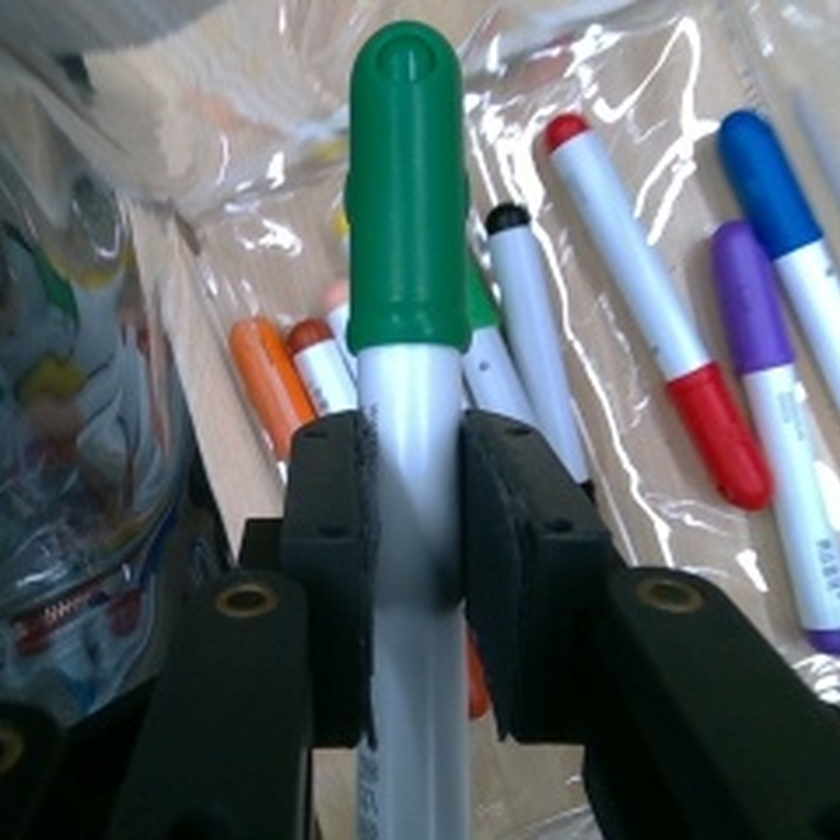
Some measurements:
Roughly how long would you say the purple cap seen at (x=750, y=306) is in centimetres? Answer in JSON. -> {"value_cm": 4.5}
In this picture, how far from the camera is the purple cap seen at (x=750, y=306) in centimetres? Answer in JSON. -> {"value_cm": 22.9}
